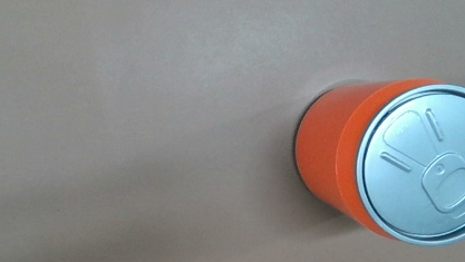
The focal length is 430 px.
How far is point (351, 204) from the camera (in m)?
0.46
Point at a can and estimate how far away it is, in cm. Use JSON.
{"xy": [413, 155], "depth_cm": 43.5}
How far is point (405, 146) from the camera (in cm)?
43.3
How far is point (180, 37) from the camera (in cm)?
60.1
